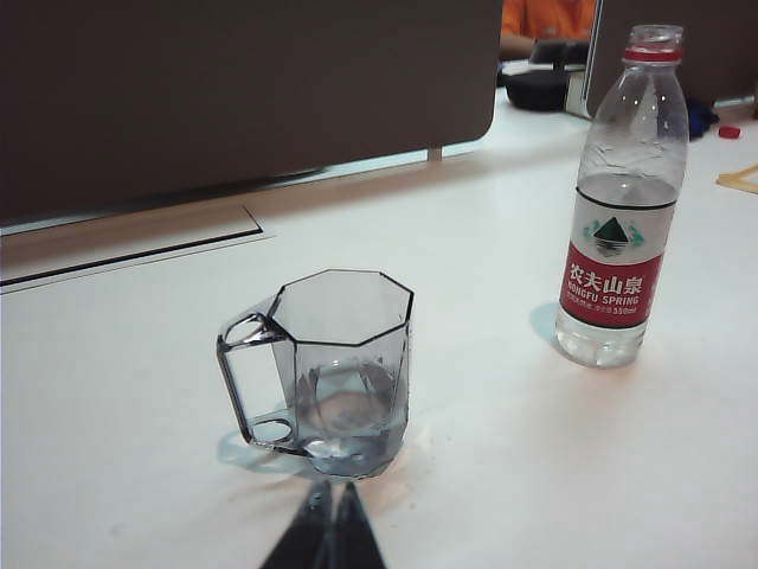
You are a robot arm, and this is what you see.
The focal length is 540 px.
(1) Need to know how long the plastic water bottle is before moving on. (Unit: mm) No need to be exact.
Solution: 228 mm
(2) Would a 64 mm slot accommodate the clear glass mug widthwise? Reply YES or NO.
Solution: NO
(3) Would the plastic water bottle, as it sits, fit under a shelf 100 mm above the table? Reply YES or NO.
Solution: NO
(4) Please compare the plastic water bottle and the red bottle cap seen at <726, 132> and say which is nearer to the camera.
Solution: the plastic water bottle
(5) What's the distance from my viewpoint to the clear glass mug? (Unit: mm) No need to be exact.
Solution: 342 mm
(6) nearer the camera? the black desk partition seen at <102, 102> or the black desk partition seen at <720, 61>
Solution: the black desk partition seen at <102, 102>
